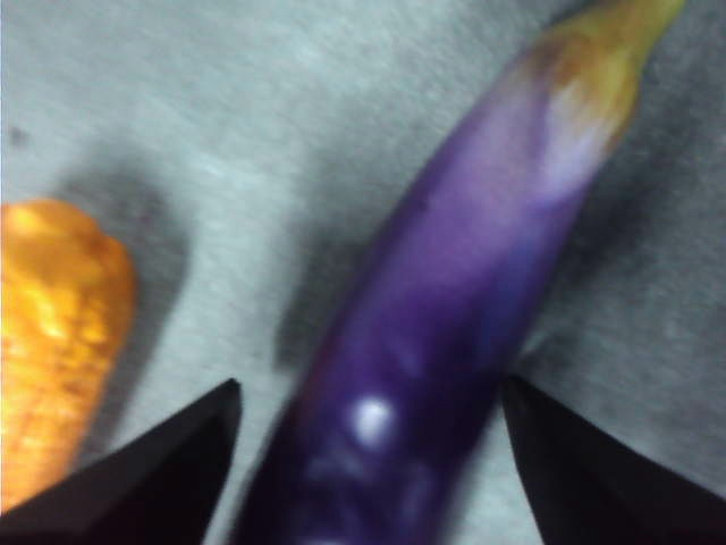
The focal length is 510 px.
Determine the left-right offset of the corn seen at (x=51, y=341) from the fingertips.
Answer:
left 7.6 centimeters
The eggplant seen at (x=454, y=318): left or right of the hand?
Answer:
right
